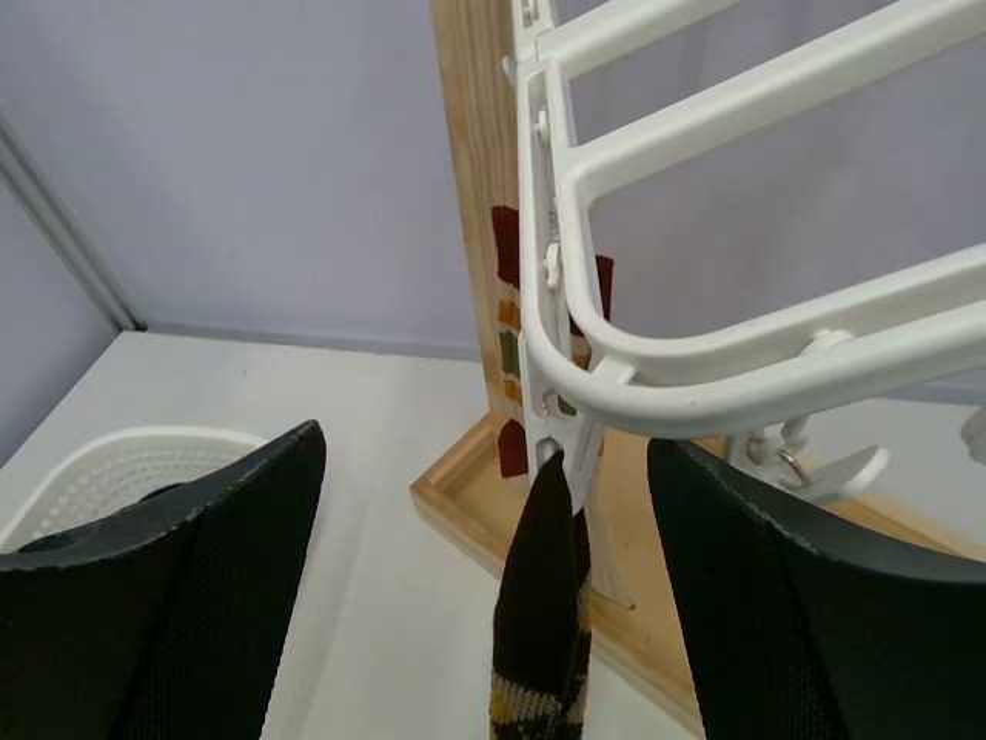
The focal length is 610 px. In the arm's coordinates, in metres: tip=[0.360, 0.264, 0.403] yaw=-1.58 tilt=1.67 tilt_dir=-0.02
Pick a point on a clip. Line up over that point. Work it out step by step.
Clip: at (567, 446)
Where the gripper would land: below the picture
Gap right in the picture ≈ 0.021 m
Gap up in the picture ≈ 0.010 m
Picture right, in the arm's axes = (cos(yaw), sin(yaw)) = (cos(-1.58), sin(-1.58)) = (-0.009, -1.000)
Picture up, in the arm's axes = (-sin(yaw), cos(yaw)) = (1.000, -0.009)
Move = gap right × picture right + gap up × picture up = 0.021 × (-0.009, -1.000) + 0.010 × (1.000, -0.009) = (0.010, -0.021) m
New position = tip + move = (0.360, 0.264) + (0.010, -0.021) = (0.370, 0.243) m
Distance to move = √(0.010² + (-0.021)²) = 0.023 m
Lined up already (within 0.02 m)? 0.023 ≥ 0.02, so no
